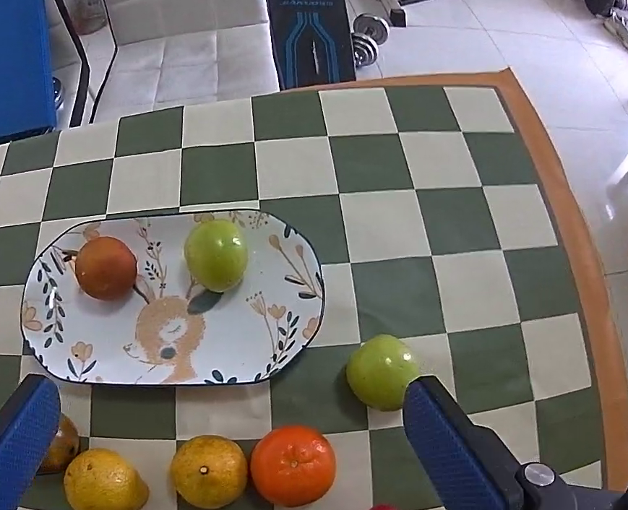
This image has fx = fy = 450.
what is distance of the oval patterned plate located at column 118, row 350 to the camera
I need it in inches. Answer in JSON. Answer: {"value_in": 13.8}
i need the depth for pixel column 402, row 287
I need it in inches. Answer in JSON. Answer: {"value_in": 15.6}
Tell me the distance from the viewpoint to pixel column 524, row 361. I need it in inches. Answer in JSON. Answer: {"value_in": 14.6}
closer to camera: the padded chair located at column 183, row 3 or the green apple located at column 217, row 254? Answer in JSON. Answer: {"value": "green apple"}
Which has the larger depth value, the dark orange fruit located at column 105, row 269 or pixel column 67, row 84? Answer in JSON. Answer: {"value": "pixel column 67, row 84"}
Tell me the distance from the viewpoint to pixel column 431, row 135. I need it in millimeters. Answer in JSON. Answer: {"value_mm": 475}
